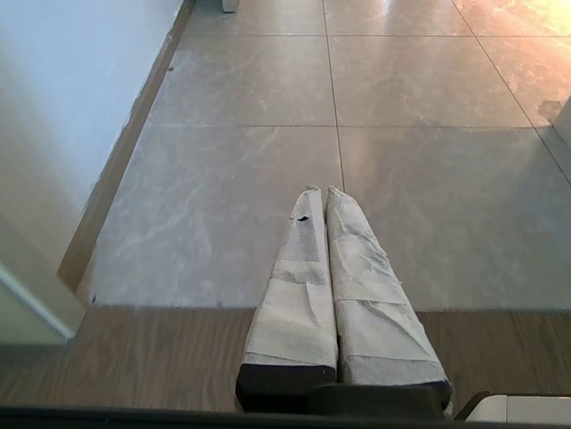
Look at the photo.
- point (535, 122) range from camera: 1201 mm
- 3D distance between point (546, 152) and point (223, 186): 930 mm
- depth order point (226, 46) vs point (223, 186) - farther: Point (226, 46)
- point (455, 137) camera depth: 1156 mm
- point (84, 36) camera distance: 879 mm
